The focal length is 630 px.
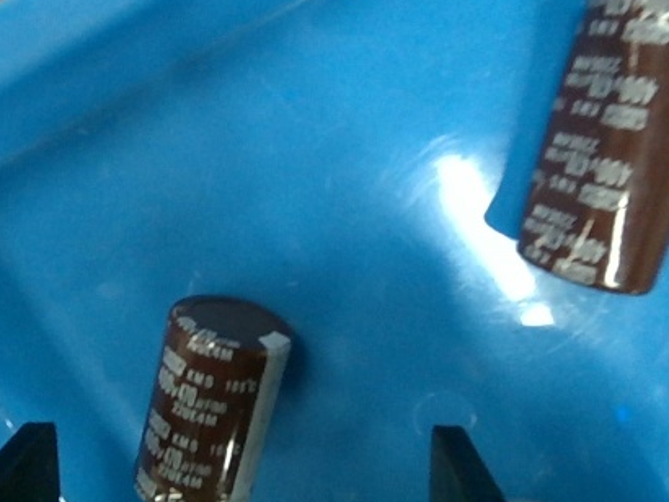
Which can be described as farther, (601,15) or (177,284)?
(177,284)

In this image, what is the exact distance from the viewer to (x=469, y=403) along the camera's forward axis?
173mm

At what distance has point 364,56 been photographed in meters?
0.145

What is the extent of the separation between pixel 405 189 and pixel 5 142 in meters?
0.095

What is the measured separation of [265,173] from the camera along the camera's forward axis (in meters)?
0.152

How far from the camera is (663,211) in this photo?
131 mm

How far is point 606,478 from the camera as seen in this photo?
0.181 meters

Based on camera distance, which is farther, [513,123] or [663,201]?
[513,123]

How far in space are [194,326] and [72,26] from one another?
2.58 inches

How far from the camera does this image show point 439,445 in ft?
0.478

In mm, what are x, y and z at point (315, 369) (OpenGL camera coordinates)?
(-5, -31, -168)

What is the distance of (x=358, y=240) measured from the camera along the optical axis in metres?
0.159

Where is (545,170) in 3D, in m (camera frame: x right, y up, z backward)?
(0.046, 0.018, -0.142)

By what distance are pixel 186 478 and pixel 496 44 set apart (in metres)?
0.121

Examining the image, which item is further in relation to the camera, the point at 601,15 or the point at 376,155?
the point at 376,155

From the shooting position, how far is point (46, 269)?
0.514 feet

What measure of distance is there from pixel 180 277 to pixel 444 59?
3.29 inches

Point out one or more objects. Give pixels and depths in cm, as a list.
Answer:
- tray floor (377, 67): 14.6 cm
